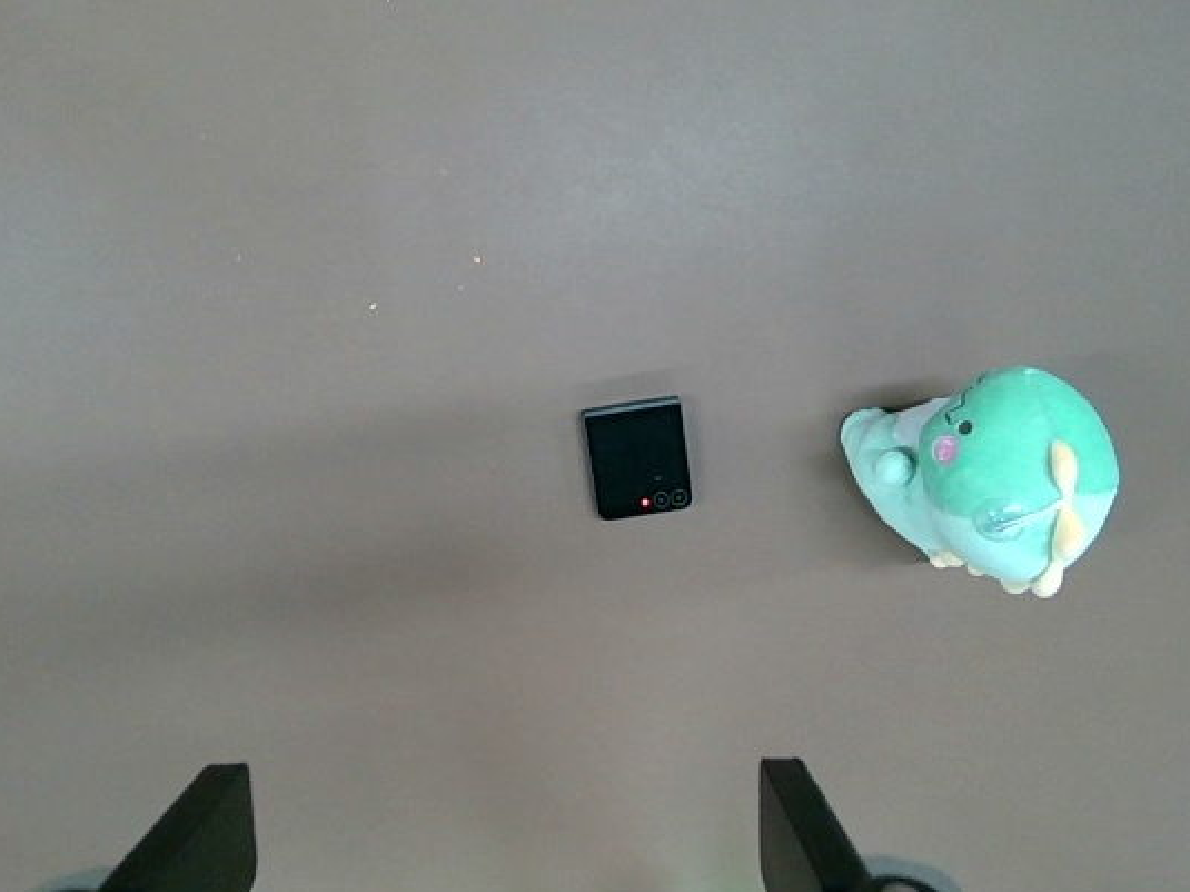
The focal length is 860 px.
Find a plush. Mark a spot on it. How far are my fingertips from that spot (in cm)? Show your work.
Where the fingertips would meet: pixel (506, 777), depth ≈ 16.4 cm
Plush: pixel (995, 477), depth ≈ 47.3 cm
Forward = object depth - fingertip depth = 47.3 - 16.4 = 30.9 cm
Right of the fingertips ≈ 24.9 cm
Down from the fingertips ≈ -5.2 cm
Straight-line distance = √(forward² + right² + down²) = √(30.9² + 24.9² + (-5.2)²) = 40.0 cm
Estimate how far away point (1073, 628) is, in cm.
67.7
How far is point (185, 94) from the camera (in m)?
0.577
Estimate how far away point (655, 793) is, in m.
0.698
